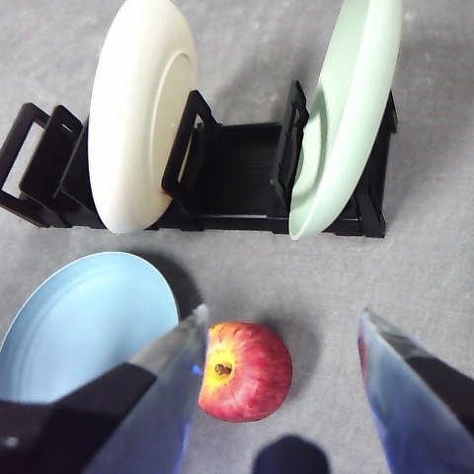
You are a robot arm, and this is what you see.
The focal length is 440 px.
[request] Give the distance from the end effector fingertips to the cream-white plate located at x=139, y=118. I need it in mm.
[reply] Approx. 219 millimeters.
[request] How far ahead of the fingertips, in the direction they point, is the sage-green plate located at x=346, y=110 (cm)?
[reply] Approx. 12.6 centimeters.
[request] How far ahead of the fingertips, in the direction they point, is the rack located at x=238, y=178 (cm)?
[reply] Approx. 32.1 centimeters.
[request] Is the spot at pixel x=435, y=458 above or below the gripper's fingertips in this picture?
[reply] Below.
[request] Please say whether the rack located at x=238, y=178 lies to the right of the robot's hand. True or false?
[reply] False.
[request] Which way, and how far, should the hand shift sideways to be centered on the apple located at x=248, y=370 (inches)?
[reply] Left: 0.9 inches.
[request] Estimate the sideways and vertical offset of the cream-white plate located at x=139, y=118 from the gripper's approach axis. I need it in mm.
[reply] Left: 97 millimeters, up: 37 millimeters.
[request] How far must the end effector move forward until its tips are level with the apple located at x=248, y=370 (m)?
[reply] Approx. 0.132 meters.
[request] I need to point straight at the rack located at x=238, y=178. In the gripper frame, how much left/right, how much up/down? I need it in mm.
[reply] Left: 45 millimeters, down: 35 millimeters.
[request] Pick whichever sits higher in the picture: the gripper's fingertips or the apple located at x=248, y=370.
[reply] The gripper's fingertips.
